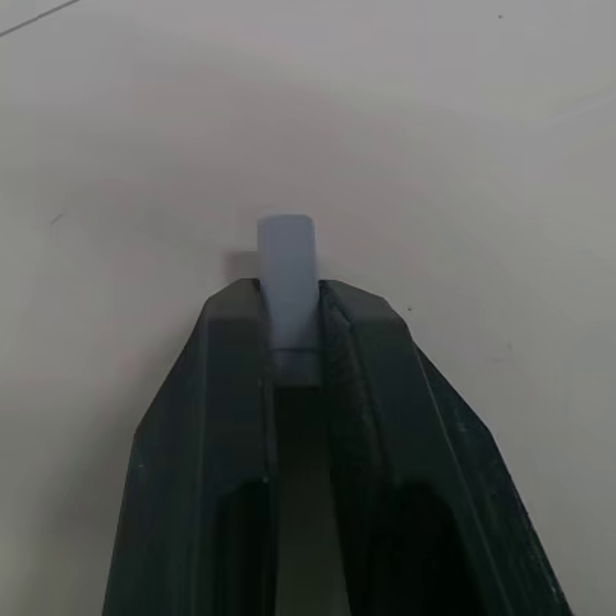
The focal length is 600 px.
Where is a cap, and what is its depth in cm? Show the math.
Position in the image: (289, 268)
Edge pixels: (284, 216), (295, 385)
Size in the image = √((295 - 284)² + (385 - 216)²) = 169 px
Real size ≈ 2.7 cm
Depth = focal length · real size / size in the image = 600 · 2.7 / 169 = 9.6 cm
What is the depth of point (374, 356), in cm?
7.0
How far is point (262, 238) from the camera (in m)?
0.10
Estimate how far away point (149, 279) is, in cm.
10.7
